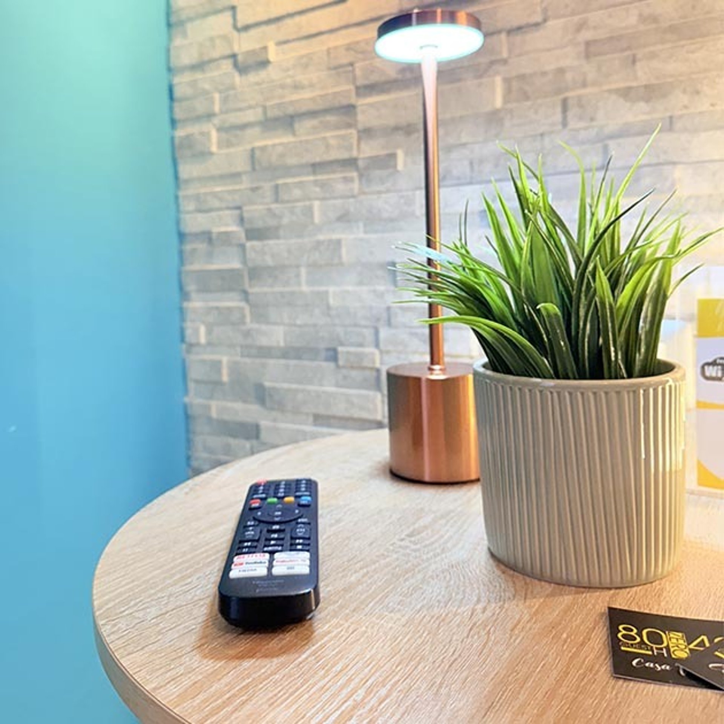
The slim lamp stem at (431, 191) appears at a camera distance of 83.4 cm.
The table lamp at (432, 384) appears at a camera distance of 79.8 cm.
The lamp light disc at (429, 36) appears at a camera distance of 82.3 cm.
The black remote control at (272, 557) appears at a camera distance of 62.6 cm.
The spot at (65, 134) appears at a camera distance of 109.6 cm.
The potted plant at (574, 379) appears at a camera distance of 63.9 cm.
